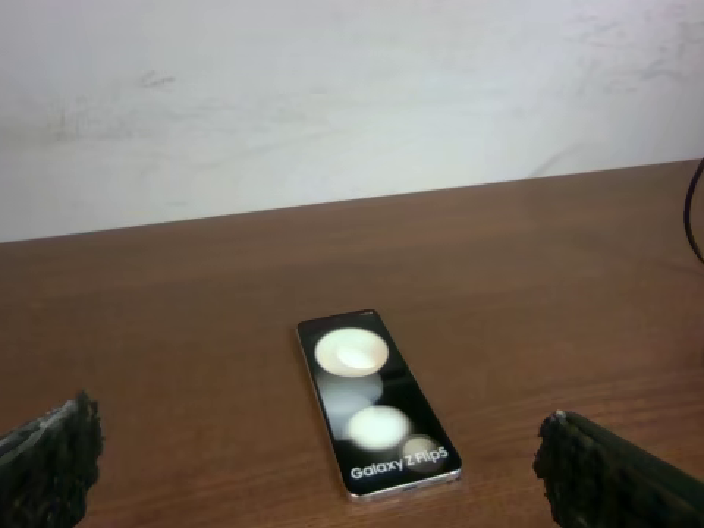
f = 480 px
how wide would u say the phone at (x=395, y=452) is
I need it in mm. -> ~70 millimeters
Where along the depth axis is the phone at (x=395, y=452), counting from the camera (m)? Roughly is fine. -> ~0.29 meters
